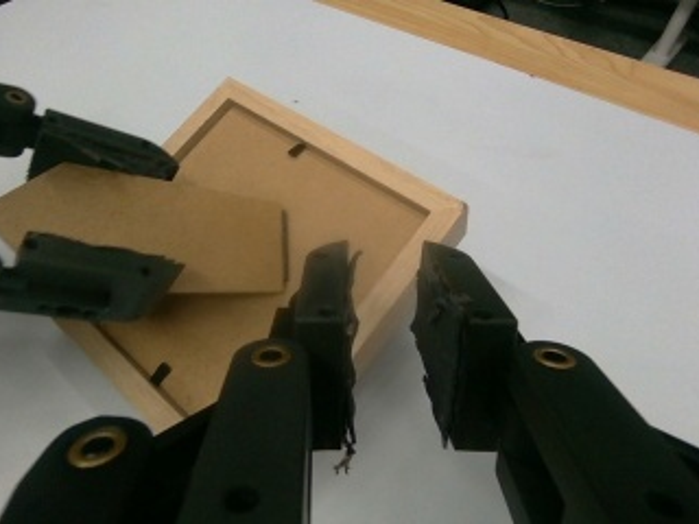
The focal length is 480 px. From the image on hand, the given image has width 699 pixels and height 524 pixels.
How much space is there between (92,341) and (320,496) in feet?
0.309

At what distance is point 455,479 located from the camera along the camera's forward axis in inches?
6.45

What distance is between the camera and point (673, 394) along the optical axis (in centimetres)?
18.1

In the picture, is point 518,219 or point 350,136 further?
point 350,136

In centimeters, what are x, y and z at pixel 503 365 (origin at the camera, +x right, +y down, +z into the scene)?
(2.4, 1.6, 7.4)

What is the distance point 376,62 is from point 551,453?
12.23 inches

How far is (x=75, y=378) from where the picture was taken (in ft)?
0.611

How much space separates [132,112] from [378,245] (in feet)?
0.710

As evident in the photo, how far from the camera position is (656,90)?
33.2 cm

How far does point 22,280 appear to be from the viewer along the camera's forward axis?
109 millimetres

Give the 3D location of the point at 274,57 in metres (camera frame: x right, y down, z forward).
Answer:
(-0.053, -0.142, 0.329)

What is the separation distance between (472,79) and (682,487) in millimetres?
299

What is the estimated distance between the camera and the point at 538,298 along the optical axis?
0.680ft

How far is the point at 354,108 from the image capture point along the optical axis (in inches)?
11.50

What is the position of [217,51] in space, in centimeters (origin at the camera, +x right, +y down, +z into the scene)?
(-9.5, -15.1, 33.7)

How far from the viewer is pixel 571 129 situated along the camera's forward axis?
276 millimetres

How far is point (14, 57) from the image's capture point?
337 mm

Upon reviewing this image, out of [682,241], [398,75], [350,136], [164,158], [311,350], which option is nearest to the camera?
[311,350]

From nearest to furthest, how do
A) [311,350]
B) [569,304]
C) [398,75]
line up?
[311,350] → [569,304] → [398,75]

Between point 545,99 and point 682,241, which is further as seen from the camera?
point 545,99

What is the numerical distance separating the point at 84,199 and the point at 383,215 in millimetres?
95

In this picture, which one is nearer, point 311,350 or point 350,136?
point 311,350
